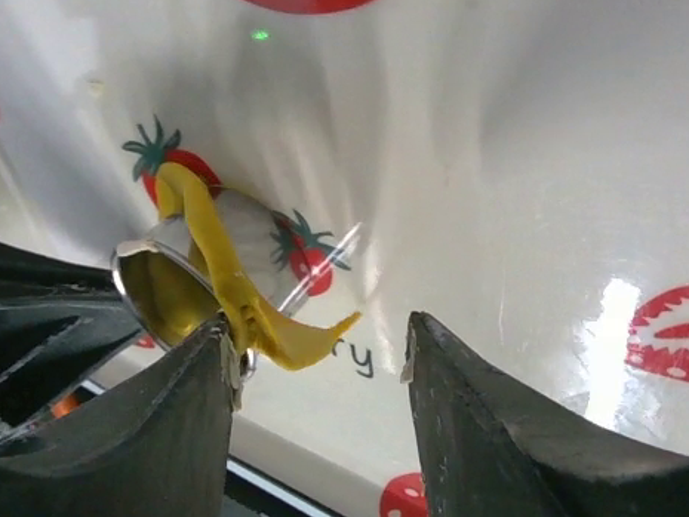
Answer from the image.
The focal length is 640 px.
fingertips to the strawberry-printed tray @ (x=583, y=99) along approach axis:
0.9 inches
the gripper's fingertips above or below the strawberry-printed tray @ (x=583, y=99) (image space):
below
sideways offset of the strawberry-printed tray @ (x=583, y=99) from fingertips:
right: 2.1 inches
